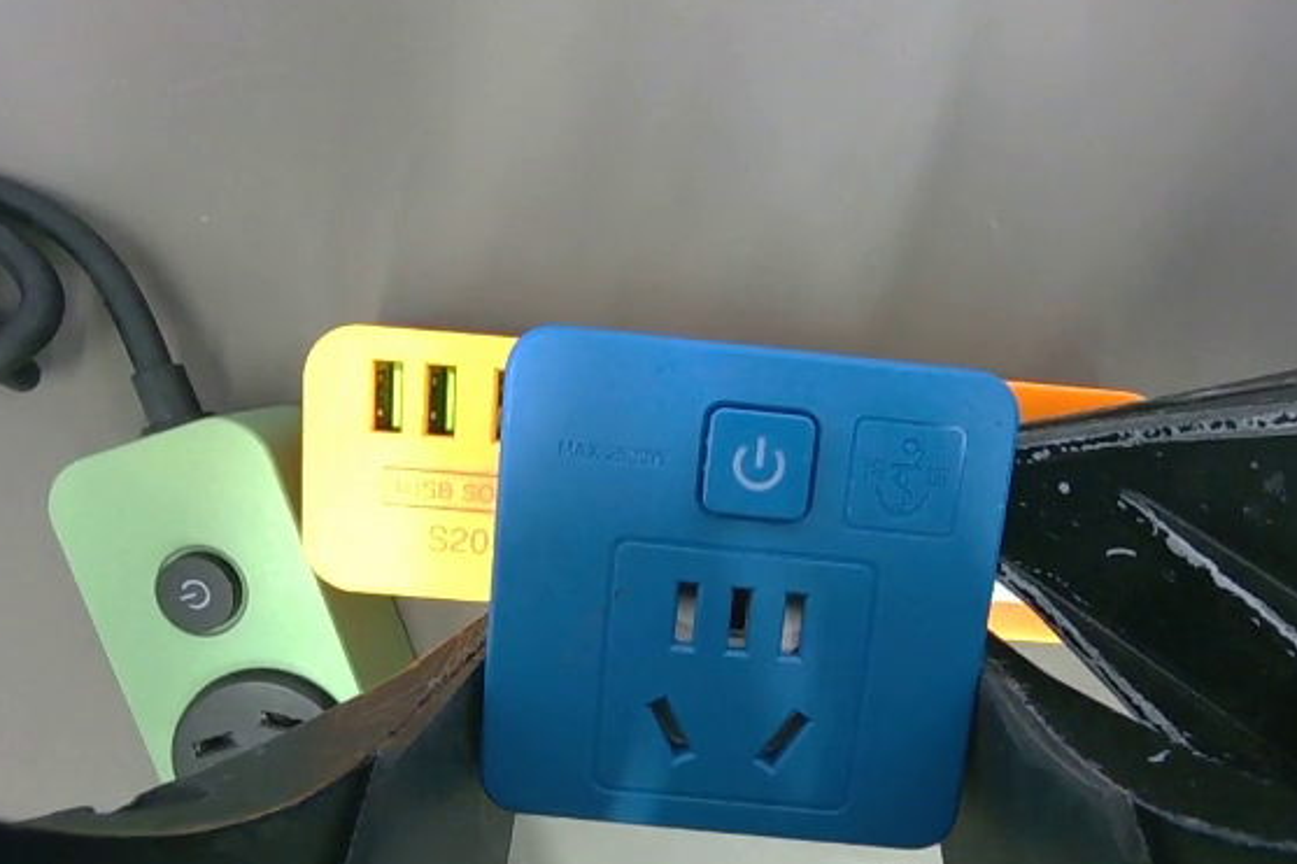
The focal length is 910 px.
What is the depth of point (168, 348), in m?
0.20
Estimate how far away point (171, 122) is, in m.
0.19
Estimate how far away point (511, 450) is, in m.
0.10
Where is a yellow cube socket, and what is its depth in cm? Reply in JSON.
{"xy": [399, 401], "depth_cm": 16.9}
